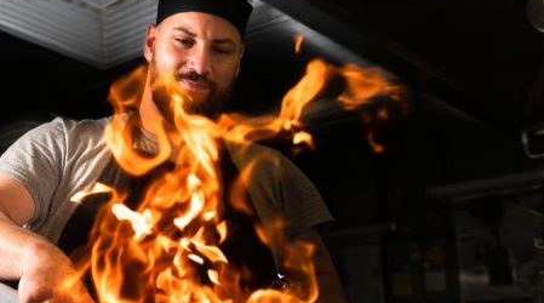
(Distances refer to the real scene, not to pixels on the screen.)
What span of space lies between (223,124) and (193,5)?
0.37 m

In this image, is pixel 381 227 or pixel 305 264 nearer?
pixel 305 264

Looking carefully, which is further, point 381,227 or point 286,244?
point 381,227

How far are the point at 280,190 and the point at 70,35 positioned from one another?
150cm

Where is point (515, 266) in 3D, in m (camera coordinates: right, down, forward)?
(1.50, 0.72, 4.51)

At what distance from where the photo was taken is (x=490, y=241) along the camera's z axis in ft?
15.2

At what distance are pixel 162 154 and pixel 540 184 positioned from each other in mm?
3228

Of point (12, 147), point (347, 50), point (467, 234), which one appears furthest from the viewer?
point (467, 234)

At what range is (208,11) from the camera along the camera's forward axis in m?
2.07

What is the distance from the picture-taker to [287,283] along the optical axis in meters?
1.93

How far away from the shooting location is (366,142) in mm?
5141

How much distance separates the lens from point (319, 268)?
2062 millimetres

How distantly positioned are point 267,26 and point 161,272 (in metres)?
1.56

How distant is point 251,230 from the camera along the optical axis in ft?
6.47

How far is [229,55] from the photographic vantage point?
2.08m

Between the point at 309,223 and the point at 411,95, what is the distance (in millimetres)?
2094

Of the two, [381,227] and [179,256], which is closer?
[179,256]

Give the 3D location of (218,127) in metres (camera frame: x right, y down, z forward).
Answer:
(-0.16, -0.07, 2.07)

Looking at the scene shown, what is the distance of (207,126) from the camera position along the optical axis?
201 cm

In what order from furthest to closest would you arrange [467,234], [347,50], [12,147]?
1. [467,234]
2. [347,50]
3. [12,147]

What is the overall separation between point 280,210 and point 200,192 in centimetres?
27

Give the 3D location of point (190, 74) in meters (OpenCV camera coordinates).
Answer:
(-0.23, -0.22, 1.98)

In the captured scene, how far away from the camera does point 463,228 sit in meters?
4.76
